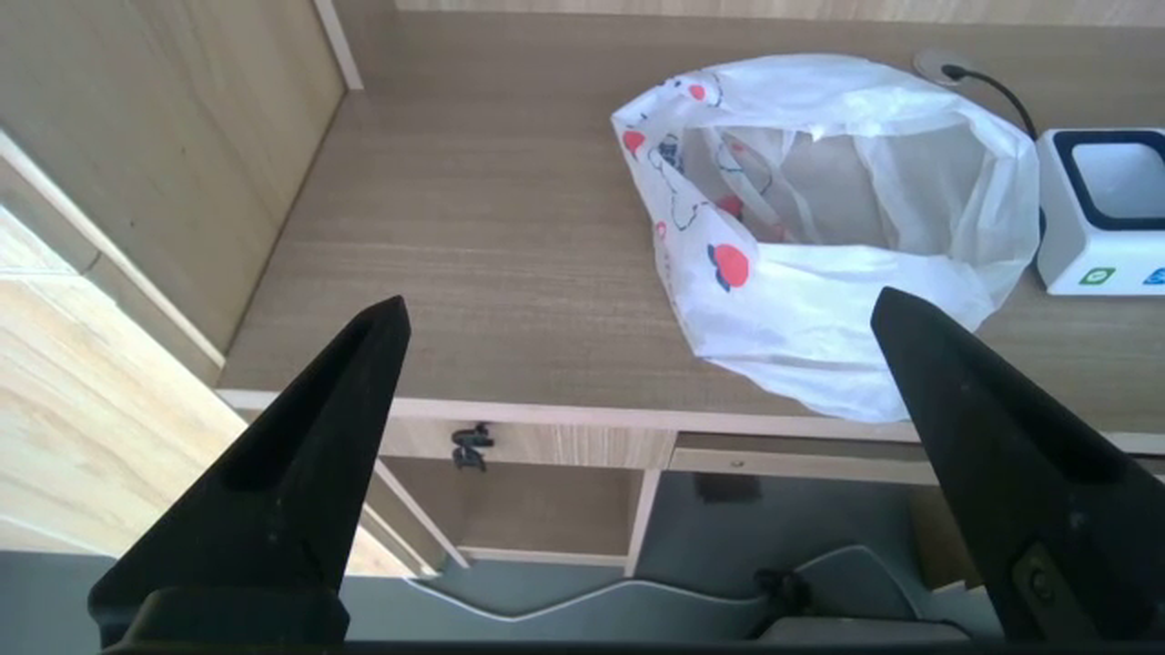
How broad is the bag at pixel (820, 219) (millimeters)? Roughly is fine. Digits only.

295

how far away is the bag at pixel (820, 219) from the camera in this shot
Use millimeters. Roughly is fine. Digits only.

482

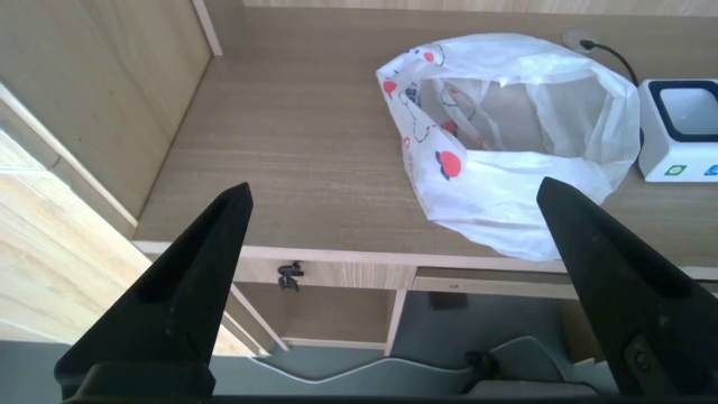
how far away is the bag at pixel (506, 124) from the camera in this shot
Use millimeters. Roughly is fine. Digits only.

493

